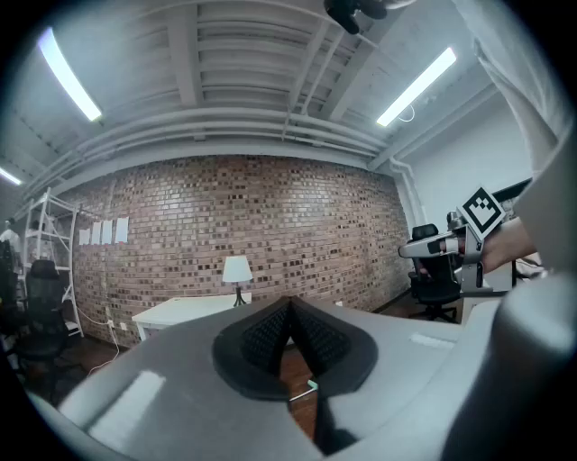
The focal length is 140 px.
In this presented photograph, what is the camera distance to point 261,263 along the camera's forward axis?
4.471 ft

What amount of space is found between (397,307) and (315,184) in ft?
7.460

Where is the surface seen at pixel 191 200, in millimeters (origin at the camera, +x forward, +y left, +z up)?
(1290, 1056, 320)

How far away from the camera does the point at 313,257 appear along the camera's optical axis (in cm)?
153.9

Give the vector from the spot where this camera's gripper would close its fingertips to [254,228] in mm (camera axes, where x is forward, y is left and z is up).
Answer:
(1314, 365, 66)

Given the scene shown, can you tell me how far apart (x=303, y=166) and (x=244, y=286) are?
1.685m

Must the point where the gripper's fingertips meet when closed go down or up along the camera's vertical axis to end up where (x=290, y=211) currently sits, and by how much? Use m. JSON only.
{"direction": "up", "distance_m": 0.270}

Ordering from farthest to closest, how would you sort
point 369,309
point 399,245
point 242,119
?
point 399,245 → point 369,309 → point 242,119

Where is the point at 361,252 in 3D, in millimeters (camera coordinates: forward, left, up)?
(1753, -1017, -324)

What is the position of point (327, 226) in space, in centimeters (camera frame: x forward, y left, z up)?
(168.1, -50.1, 3.8)

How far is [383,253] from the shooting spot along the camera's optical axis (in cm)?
188.7

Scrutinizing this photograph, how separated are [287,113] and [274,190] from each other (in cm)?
91.0

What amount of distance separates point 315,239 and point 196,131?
1943 millimetres

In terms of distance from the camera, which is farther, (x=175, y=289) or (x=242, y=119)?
(x=242, y=119)

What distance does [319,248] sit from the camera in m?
1.583

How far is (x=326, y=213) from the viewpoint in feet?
5.640

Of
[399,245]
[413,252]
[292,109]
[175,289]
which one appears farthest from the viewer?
[399,245]

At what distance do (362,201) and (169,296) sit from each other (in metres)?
2.792

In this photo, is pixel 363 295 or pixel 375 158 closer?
pixel 363 295

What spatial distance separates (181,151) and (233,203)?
106.9cm

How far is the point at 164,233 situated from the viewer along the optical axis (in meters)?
1.137

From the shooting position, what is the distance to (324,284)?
4.920 ft

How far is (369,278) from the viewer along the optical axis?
5.595ft

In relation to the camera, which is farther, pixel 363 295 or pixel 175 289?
pixel 363 295

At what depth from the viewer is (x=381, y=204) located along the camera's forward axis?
2.118 metres

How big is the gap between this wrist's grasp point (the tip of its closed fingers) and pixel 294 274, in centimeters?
139.7

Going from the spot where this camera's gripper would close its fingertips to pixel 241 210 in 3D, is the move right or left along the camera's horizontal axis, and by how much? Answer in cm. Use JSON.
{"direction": "left", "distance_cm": 51.8}
